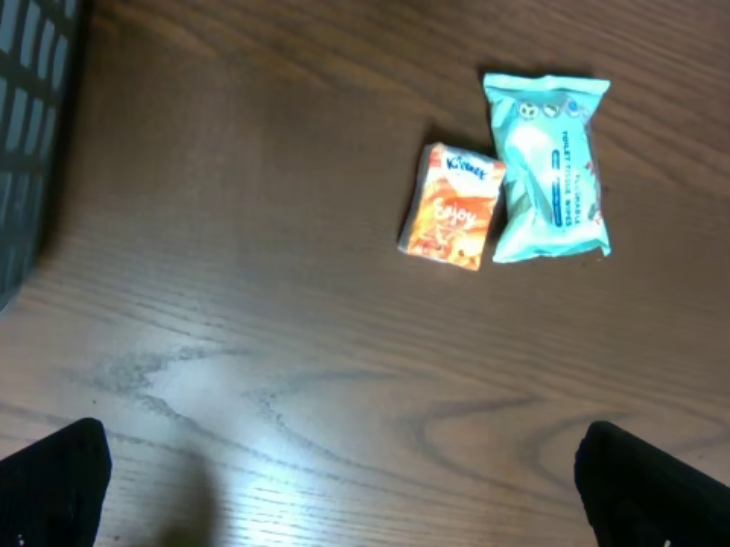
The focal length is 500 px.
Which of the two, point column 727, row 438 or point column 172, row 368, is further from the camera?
point column 727, row 438
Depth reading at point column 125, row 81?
~29.4cm
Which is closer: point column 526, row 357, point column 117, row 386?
point column 117, row 386
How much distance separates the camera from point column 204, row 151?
~30.9cm
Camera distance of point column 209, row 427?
~33.2cm
